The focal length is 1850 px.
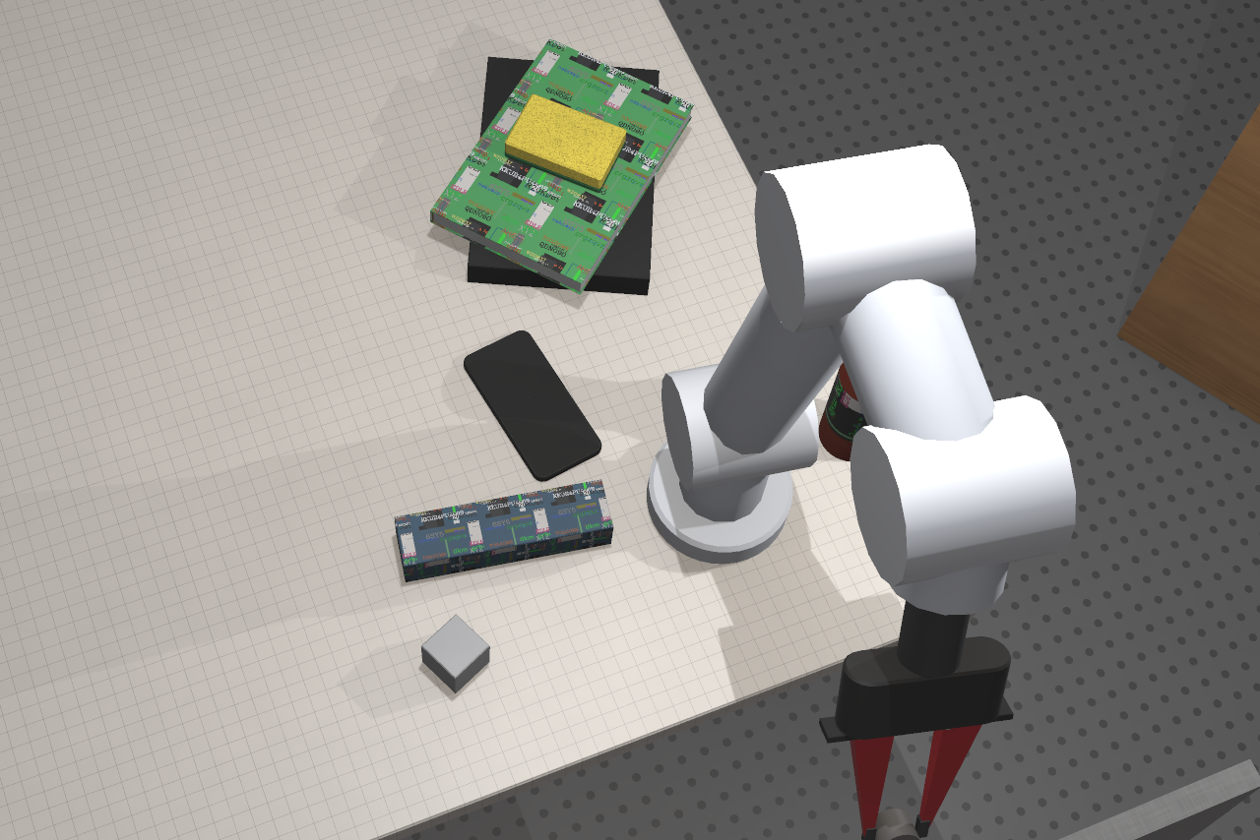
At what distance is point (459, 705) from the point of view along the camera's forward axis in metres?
1.618

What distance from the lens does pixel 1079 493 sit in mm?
2554

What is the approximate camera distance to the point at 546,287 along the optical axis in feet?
5.955

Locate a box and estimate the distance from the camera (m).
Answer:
(503, 530), 1.654 m

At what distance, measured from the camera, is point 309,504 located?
1.694 meters

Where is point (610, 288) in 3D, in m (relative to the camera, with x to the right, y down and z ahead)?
(-0.019, -0.128, 1.811)

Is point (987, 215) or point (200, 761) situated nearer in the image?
point (200, 761)

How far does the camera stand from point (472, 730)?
1608mm

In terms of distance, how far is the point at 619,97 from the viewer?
73.31 inches

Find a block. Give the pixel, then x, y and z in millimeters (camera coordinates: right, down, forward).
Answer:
(456,653), at (-149, 201, 1595)

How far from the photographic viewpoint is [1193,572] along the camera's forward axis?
8.240 ft

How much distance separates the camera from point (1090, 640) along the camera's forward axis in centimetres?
245.5

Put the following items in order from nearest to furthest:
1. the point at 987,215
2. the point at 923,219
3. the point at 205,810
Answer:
the point at 923,219, the point at 205,810, the point at 987,215

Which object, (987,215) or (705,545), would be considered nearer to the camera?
(705,545)

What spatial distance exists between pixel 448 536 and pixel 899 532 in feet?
2.024

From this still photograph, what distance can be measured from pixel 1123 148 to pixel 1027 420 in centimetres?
181.2

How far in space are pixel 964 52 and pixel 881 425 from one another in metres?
1.873

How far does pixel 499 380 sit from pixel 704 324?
0.692ft

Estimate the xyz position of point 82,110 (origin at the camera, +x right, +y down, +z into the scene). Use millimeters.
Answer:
(-553, -313, 1872)
